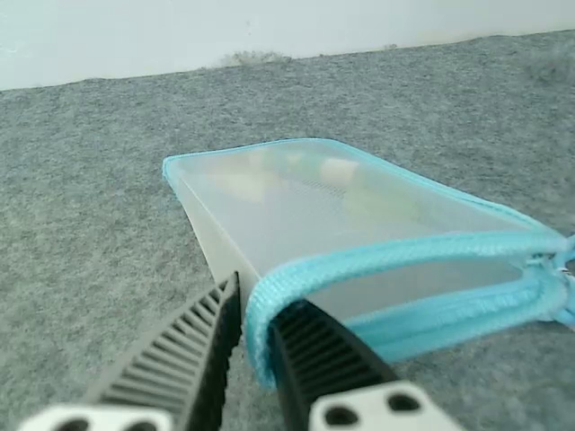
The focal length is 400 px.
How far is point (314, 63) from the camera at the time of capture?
0.419 m

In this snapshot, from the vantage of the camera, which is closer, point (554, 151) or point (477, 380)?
point (477, 380)

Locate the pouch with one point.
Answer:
[341, 206]

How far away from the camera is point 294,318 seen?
0.108 m

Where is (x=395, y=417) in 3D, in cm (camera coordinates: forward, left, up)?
(7.0, -1.9, -3.5)

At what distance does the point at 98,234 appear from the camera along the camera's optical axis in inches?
10.33

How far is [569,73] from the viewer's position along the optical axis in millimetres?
393

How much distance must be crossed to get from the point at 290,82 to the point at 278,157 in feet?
0.463

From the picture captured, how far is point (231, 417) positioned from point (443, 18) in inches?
16.92

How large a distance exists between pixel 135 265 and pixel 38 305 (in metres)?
0.054

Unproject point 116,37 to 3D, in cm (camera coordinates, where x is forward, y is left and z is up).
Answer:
(38.0, 15.9, 16.7)

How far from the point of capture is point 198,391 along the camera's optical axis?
0.265 ft

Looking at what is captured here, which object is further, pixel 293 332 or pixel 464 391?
pixel 464 391

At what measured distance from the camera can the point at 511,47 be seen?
430 mm

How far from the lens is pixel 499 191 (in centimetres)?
28.6

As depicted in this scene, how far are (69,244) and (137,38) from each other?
0.225m

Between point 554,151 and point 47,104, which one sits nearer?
point 554,151

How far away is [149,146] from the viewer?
1.074ft
